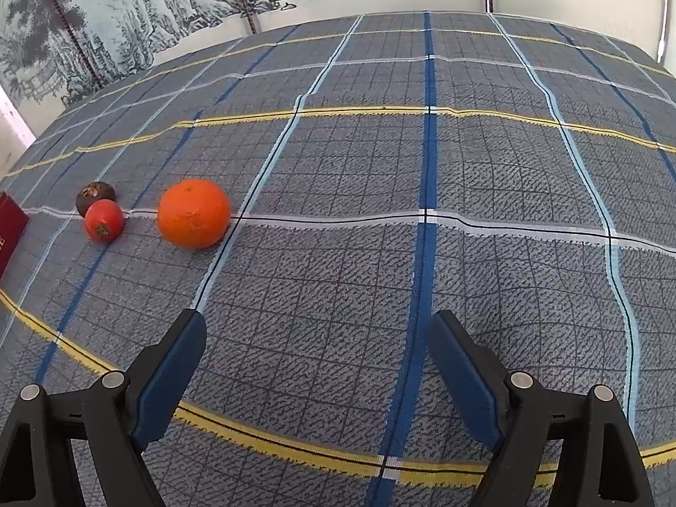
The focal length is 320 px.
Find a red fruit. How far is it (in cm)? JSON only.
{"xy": [104, 221], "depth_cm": 19.0}
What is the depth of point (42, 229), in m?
0.252
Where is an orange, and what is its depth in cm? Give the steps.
Location: (193, 212)
Endpoints: (189, 249), (198, 178)
Size in the image = √((198 - 189)² + (249 - 178)²) = 72 px
Actual size ≈ 3.8 cm
Distance from the camera = focal length × actual size / size in the image = 320 × 3.8 / 72 = 16.9 cm
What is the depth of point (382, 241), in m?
0.152
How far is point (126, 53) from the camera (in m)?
0.649
